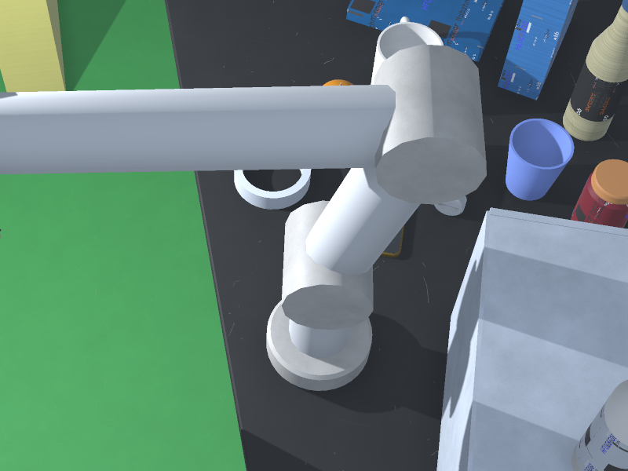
The cup @ [538, 151] sits 4.4 feet from the camera.
Looking through the camera, the spot at pixel [575, 121] is about 4.5 feet away.
Comparing how far the jar @ [604, 195] and the spot at pixel [312, 275] are from the camera, the farther is the jar @ [604, 195].
The spot at pixel [339, 175] sits 4.4 feet from the camera.
The spot at pixel [507, 237] has a depth from the camera of 3.4 feet.
From the look of it, the spot at pixel [328, 93] is 2.8 feet from the camera.
